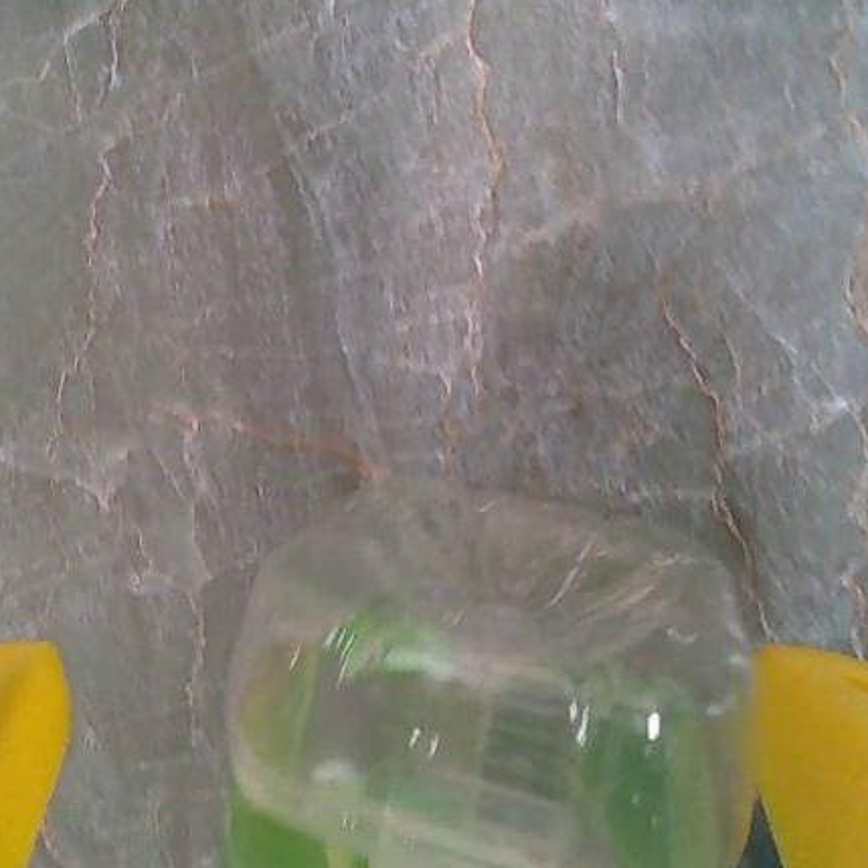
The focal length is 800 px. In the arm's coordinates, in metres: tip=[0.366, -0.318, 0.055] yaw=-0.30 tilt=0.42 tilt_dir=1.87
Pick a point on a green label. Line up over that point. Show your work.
Green label: pixel (494, 709)
Spot straight below the gripper: (402, 678)
Gap right in the picture ≈ 0.010 m
Gap up in the picture ≈ -0.002 m
Picture right, in the arm's axes = (cos(yaw), sin(yaw)) = (cos(-0.30), sin(-0.30)) = (0.955, -0.296)
Picture up, in the arm's axes = (-sin(yaw), cos(yaw)) = (0.296, 0.955)
Move = gap right × picture right + gap up × picture up = 0.010 × (0.955, -0.296) + (-0.002) × (0.296, 0.955) = (0.009, -0.005) m
New position = tip + move = (0.366, -0.318) + (0.009, -0.005) = (0.375, -0.323) m
Distance to move = √(0.009² + (-0.005)²) = 0.010 m
Lined up before the move (within 0.02 m)? 0.010 < 0.02, so yes
